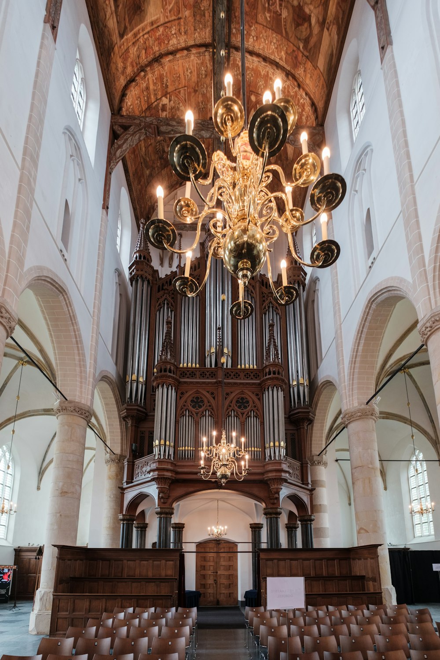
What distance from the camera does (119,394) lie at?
18703 mm

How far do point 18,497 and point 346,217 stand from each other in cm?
1738

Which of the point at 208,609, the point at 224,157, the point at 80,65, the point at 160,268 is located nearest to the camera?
the point at 224,157

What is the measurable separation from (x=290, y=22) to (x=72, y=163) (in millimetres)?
8710

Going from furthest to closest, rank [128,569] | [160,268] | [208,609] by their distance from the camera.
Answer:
[160,268], [208,609], [128,569]

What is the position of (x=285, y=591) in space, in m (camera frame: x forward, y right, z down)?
(11.07, 1.33, 5.34)

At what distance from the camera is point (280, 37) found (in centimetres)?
1773

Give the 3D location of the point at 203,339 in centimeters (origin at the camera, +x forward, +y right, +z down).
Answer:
(1952, -58, 36)

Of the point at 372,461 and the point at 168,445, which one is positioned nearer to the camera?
the point at 372,461

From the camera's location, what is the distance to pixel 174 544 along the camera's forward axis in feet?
62.3

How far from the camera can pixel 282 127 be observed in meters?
5.91

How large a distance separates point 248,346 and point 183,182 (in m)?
10.3

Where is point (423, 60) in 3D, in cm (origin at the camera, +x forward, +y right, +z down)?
(1005, 377, -500)

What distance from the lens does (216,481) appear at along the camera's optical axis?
53.7 ft

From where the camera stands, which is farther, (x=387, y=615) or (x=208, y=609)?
(x=208, y=609)

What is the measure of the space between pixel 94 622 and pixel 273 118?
735 centimetres

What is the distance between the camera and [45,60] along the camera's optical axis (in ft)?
36.2

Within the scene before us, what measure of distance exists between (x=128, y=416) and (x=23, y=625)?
22.2ft

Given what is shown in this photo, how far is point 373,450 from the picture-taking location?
13.5 metres

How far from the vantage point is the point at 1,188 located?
8836 millimetres

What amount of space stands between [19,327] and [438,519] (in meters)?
16.3

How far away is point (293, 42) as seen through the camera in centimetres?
1767

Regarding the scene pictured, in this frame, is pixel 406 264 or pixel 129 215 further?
pixel 129 215
